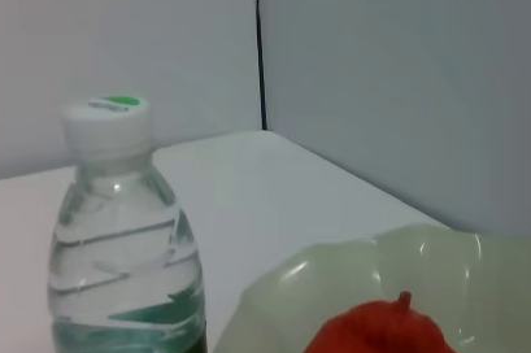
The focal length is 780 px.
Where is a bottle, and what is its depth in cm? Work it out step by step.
Position in the image: (125, 269)
Endpoints: (51, 258), (196, 250)
Apparent size = √((196 − 51)² + (258 − 250)²) = 145 px
Actual size ≈ 5.5 cm
Distance = focal length × actual size ÷ apparent size = 780 × 5.5 ÷ 145 = 29.6 cm
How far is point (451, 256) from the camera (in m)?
0.46
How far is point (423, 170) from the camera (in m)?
0.63
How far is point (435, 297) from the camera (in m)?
0.45
